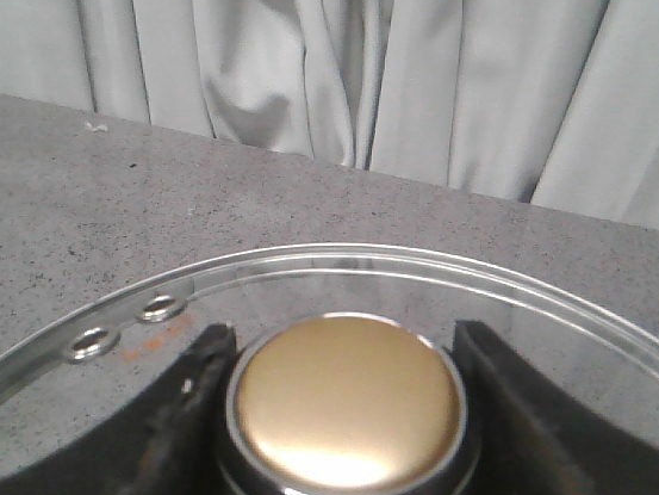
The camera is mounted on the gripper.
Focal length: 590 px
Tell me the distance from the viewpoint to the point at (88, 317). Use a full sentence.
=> The estimated depth of the point at (88, 317) from the camera is 21.2 cm.
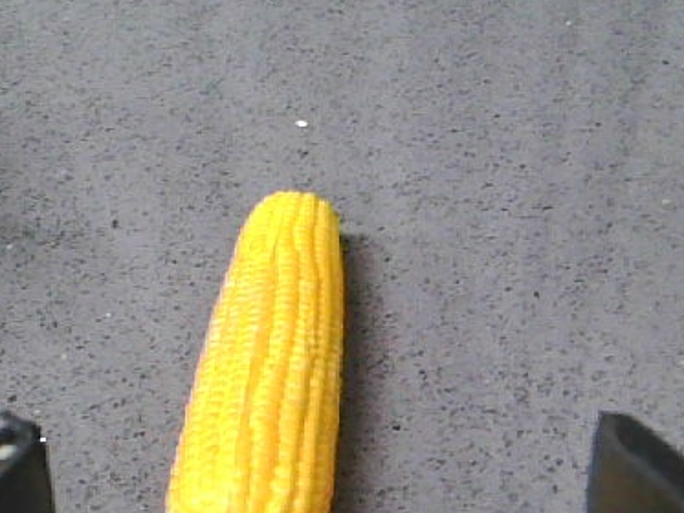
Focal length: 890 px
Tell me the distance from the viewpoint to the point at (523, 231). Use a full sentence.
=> The estimated depth of the point at (523, 231) from the camera is 39.9 cm.
